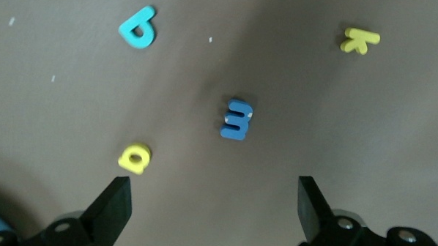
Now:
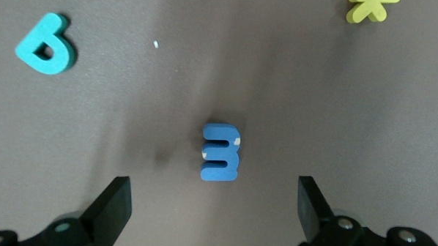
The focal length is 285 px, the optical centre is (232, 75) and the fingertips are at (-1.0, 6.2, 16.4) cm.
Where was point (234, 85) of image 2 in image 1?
[256, 77]
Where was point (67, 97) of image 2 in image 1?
[146, 63]
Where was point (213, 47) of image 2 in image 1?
[247, 49]
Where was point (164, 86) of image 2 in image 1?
[209, 68]
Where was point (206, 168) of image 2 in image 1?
[225, 128]
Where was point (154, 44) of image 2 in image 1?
[209, 39]
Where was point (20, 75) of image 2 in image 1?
[119, 46]
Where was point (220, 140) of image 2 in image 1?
[239, 112]
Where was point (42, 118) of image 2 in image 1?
[126, 76]
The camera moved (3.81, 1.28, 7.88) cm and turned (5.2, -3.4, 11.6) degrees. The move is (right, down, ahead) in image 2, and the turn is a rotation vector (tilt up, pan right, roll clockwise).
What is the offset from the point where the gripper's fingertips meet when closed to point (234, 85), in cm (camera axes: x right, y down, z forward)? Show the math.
Match in image 1: (256, 77)
Lens distortion: small
With the camera's turn undone = (256, 77) rotated by (-5.2, 3.4, -11.6) degrees = (276, 96)
Disparity in x = 276 - 234 = 42 px
Pixels from centre = 276 - 232 = 44 px
Depth = (focal length · move right - pixels from centre · move ahead) / disparity = (285 · 3.81 - 44 · 7.88) / 42 = (1085.85 - 346.72) / 42 = 739.13 / 42 = 17.6 cm
Right of the camera = (x - centre x) · depth / focal length = (234 - 232) · 17.6 / 285 = 0.1 cm
Down from the camera = (y - centre y) · depth / focal length = (85 - 75) · 17.6 / 285 = 0.6 cm
Offset = (right, down, depth) - fingertips = (0.1, 0.6, 17.6) - (-1.0, 6.2, 16.4) = (1.1, -5.6, 1.2) cm
Between the fingers? no
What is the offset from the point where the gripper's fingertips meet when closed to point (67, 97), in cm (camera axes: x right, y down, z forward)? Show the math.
Match in image 1: (146, 63)
Lens distortion: small
With the camera's turn undone = (146, 63) rotated by (-5.2, 3.4, -11.6) degrees = (166, 104)
Disparity in x = 166 - 67 = 99 px
Pixels from centre = 166 - 232 = -66 px
Depth = (focal length · move right - pixels from centre · move ahead) / disparity = (285 · 3.81 - (-66) · 7.88) / 99 = (1085.85 - (-520.08)) / 99 = 1605.93 / 99 = 16.2 cm
Right of the camera ≈ -9.5 cm
Down from the camera ≈ 1.2 cm
Offset = (right, down, depth) - fingertips = (-9.5, 1.2, 16.2) - (-1.0, 6.2, 16.4) = (-8.5, -5.0, -0.2) cm
Between the fingers? no
